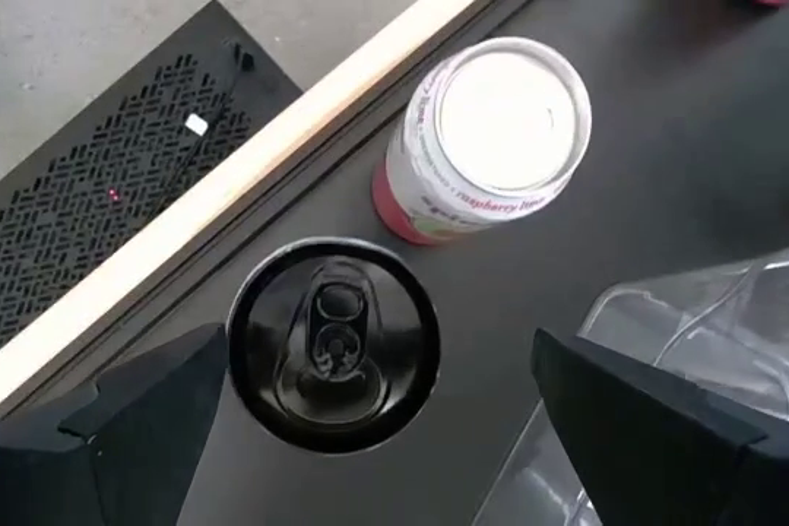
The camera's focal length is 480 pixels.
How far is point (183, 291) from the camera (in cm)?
25.8
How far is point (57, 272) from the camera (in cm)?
52.6
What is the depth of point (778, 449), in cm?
5.7
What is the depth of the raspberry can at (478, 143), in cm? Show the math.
True size ~ 5.9 cm
Edges: (451, 58), (503, 220)
Size in the image = sqrt((503 - 451)**2 + (220 - 58)**2) = 170 px
Distance = focal length * true size / size in the image = 480 * 5.9 / 170 = 16.7 cm
